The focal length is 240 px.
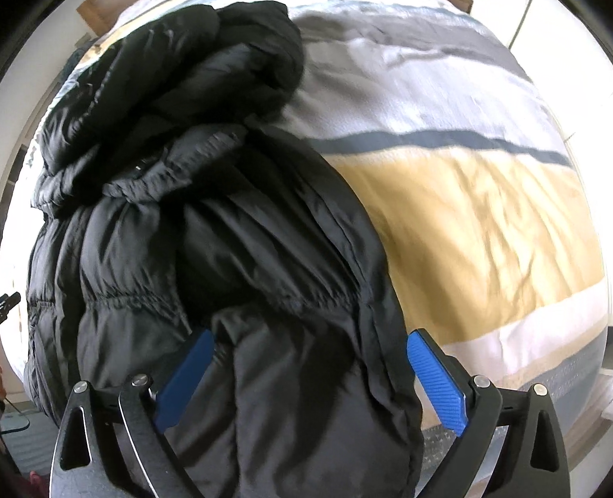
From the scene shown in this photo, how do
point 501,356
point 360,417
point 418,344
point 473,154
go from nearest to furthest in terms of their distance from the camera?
point 418,344 < point 360,417 < point 501,356 < point 473,154

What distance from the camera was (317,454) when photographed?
119 mm

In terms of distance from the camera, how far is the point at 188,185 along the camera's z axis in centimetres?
15.2

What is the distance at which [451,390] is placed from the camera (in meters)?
0.060

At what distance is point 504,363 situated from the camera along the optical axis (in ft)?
0.551

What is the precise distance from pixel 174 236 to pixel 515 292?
330 millimetres

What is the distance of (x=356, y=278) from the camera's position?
169 millimetres

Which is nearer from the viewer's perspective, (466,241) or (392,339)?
(392,339)

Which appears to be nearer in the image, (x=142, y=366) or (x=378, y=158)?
(x=142, y=366)

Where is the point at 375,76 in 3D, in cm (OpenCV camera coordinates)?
(8.7, -22.3, 24.3)

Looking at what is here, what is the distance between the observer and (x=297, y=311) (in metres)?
0.174

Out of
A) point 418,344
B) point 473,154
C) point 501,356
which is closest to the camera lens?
point 418,344

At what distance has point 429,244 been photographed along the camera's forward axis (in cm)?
20.1

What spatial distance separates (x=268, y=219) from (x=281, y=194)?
0.023m

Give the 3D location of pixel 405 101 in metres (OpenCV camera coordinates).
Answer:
(0.118, -0.182, 0.235)

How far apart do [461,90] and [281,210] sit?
1.059ft

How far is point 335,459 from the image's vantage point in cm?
11.7

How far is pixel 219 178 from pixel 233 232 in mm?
44

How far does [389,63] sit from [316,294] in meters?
0.325

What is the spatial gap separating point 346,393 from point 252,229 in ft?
0.455

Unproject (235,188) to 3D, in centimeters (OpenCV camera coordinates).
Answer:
(-5.5, -4.7, 17.7)

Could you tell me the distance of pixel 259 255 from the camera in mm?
178

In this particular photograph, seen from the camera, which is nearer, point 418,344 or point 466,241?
point 418,344
